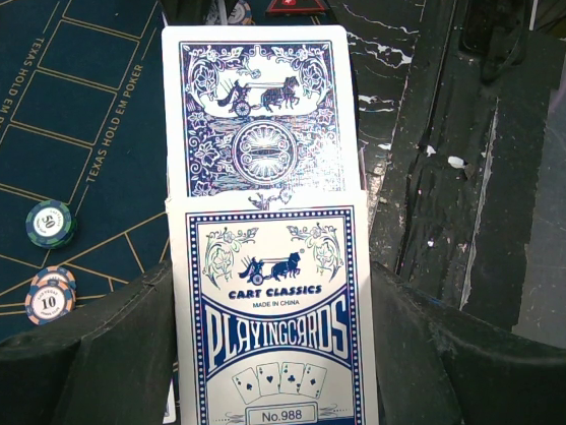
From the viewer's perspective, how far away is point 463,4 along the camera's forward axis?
45.5 centimetres

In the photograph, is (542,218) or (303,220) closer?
(303,220)

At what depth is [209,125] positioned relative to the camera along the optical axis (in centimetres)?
13.1

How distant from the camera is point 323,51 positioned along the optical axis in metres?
0.14

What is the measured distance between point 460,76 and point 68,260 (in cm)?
44.1

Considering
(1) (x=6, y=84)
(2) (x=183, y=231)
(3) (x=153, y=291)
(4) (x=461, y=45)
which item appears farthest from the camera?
(4) (x=461, y=45)

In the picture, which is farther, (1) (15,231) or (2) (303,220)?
(1) (15,231)

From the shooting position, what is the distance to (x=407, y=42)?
44.0 cm

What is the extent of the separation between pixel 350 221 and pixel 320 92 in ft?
0.15

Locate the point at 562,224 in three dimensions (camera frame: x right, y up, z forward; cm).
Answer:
(28.2, -1.2, 39.9)

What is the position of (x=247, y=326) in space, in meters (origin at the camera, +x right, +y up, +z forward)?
(-0.008, -0.026, 0.090)

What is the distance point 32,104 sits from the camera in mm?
395

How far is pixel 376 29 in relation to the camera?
0.44m

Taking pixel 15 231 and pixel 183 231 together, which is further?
pixel 15 231

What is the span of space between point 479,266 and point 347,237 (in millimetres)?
306

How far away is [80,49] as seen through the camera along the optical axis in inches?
16.19

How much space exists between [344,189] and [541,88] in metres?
0.42

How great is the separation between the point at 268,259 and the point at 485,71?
41.7cm

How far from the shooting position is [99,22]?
41.9 centimetres

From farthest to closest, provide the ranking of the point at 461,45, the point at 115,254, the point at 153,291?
the point at 461,45 > the point at 115,254 > the point at 153,291

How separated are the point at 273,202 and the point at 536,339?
0.36m

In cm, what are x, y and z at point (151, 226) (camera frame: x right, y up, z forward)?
(-12.3, -1.3, 37.2)

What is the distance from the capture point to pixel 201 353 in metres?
0.07
